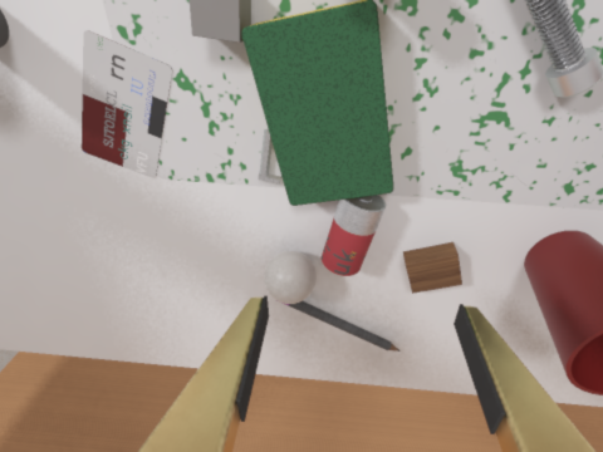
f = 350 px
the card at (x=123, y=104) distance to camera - 248 mm
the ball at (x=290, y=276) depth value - 270 mm
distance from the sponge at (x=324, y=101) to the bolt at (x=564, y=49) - 131 mm
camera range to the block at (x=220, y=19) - 188 mm
